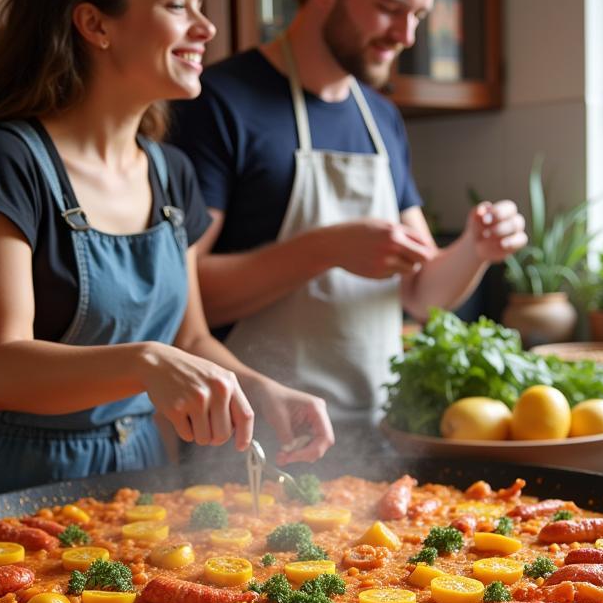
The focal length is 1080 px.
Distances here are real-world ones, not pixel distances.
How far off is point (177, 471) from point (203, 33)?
2.53ft

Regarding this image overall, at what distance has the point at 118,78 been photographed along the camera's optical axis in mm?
1889

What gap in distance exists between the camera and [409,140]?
15.8 feet

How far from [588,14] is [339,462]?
268 cm

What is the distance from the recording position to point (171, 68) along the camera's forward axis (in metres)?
1.87

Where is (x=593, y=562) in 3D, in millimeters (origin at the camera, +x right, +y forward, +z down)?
(370, 1360, 331)

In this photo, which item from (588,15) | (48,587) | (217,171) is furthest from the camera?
(588,15)

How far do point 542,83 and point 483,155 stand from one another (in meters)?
0.40

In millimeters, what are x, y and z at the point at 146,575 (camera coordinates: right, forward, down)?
(-200, 1385, 353)

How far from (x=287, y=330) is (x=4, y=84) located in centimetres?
88

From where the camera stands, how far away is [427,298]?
8.78 ft

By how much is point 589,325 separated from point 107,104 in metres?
2.46

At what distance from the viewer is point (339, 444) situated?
219 centimetres

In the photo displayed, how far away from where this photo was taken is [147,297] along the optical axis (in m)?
1.92

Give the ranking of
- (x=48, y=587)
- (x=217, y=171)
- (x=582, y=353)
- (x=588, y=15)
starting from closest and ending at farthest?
(x=48, y=587) < (x=217, y=171) < (x=582, y=353) < (x=588, y=15)

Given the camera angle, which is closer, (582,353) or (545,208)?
(582,353)

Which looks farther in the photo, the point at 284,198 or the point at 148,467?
the point at 284,198

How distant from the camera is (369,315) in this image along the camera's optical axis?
101 inches

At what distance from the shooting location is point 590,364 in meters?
2.10

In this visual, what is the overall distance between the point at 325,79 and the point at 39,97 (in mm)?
903

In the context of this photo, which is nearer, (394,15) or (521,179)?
(394,15)

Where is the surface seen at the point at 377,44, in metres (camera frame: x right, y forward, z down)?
(0.18, 2.51, -0.59)

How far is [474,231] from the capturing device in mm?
2369
